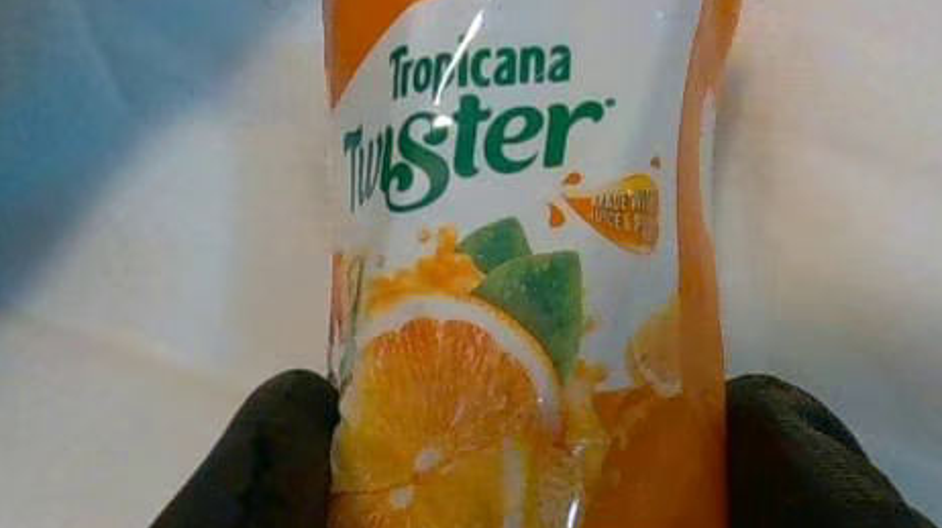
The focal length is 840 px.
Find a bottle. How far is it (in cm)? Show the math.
Pixel: (529, 17)
Opposite edges: (331, 349), (720, 354)
Size in the image = √((720 - 331)² + (354 - 349)²) = 389 px
Physical size ≈ 4.1 cm
Depth = focal length · physical size / size in the image = 840 · 4.1 / 389 = 8.9 cm
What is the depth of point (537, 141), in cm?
8.1
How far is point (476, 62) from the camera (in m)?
0.08
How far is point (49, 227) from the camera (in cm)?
15.0
